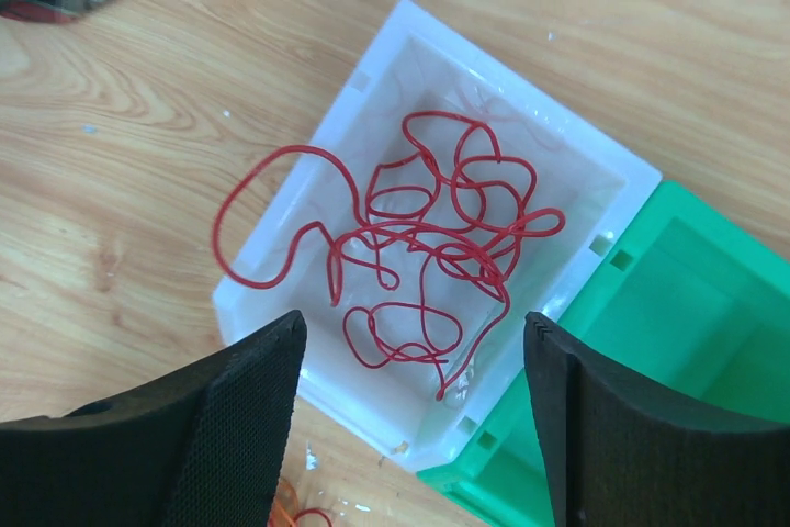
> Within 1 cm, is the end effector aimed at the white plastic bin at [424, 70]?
no
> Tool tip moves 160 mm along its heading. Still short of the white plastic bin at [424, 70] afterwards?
no
